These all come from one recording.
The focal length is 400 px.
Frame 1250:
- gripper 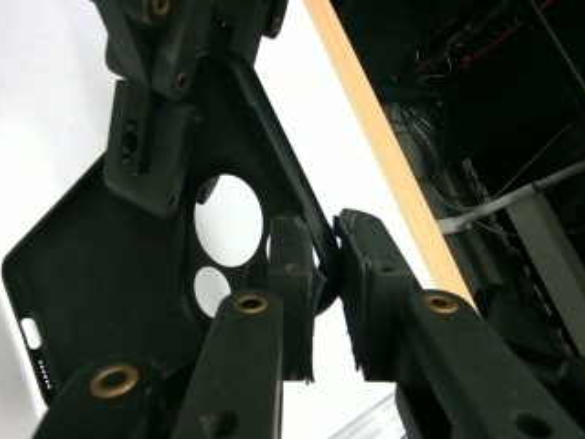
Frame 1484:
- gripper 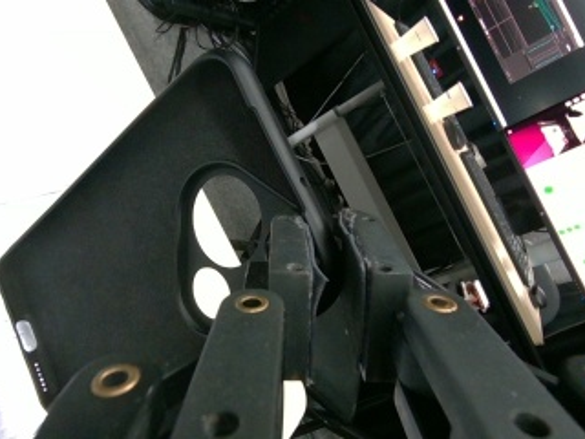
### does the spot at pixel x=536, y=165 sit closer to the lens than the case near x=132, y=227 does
no

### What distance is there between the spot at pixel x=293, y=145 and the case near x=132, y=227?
around 1529 mm

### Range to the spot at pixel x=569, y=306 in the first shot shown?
around 1478 mm

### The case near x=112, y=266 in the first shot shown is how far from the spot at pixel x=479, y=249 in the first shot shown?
around 1931 mm

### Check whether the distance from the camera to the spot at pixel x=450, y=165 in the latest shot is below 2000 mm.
yes

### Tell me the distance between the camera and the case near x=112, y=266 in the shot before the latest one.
around 141 mm

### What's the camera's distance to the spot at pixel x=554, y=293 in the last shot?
around 1753 mm

